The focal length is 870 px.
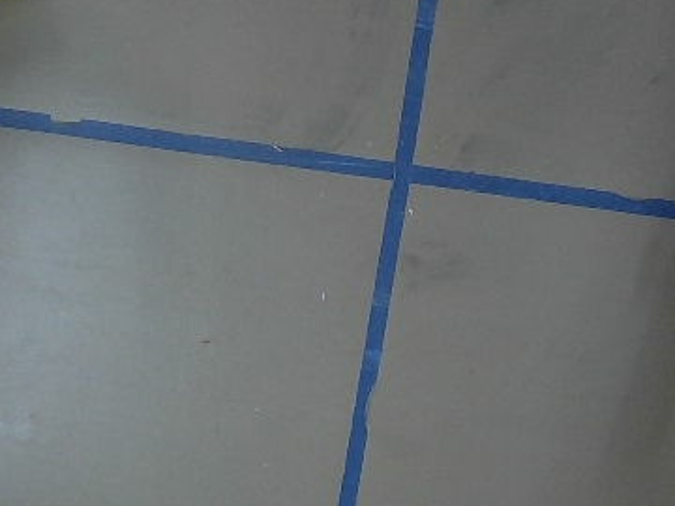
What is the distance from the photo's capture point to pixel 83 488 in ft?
1.647

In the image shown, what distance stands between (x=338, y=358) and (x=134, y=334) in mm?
115

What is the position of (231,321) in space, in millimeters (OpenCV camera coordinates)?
(-59, 38, 482)

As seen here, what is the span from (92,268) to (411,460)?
0.687 ft

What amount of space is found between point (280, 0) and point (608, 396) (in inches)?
11.09

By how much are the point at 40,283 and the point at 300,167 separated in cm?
15.8

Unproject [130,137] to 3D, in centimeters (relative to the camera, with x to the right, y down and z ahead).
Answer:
(-11.0, -6.1, 46.1)

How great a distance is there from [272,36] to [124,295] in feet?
0.532

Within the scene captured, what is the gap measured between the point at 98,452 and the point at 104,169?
0.536 feet

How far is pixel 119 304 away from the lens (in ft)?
1.573

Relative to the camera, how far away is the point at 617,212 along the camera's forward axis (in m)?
0.471

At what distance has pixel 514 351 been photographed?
487mm

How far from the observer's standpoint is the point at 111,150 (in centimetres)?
46.2

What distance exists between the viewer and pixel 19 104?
0.457 metres

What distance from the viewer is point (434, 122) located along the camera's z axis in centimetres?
46.0

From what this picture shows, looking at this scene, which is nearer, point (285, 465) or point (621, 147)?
point (621, 147)

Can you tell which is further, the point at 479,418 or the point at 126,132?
the point at 479,418

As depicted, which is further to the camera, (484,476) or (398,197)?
(484,476)

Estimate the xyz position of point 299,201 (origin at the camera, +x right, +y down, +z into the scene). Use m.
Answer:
(-0.021, -0.028, 0.468)

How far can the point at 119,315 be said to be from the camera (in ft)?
1.577

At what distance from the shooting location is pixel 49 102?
45.6cm
